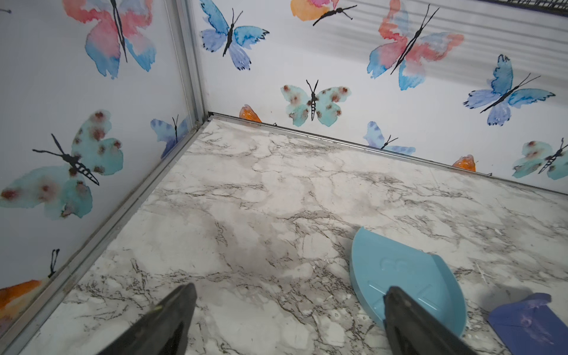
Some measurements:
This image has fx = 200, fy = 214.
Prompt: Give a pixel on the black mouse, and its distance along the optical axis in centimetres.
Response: black mouse not visible

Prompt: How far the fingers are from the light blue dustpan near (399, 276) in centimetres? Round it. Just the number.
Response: 24

